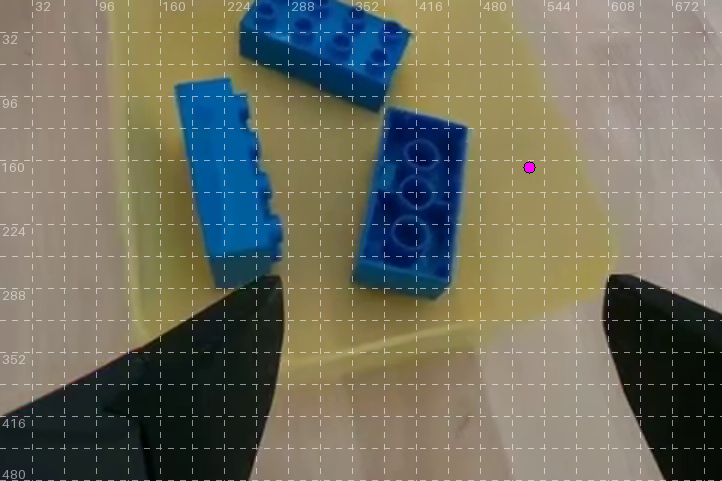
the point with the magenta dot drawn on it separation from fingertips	15.4 cm.
